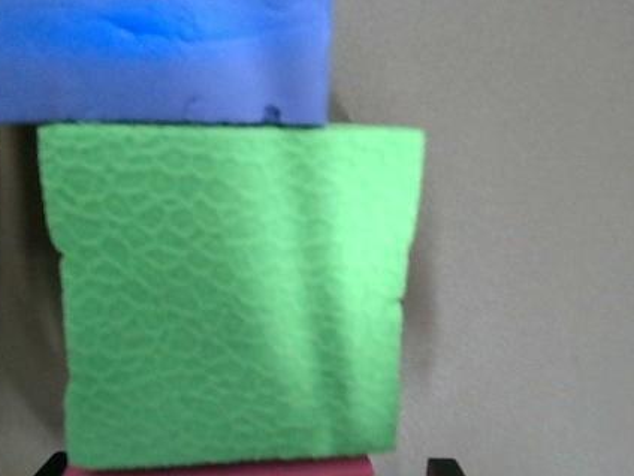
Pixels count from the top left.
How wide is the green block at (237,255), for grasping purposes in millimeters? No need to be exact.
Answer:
53 millimeters.
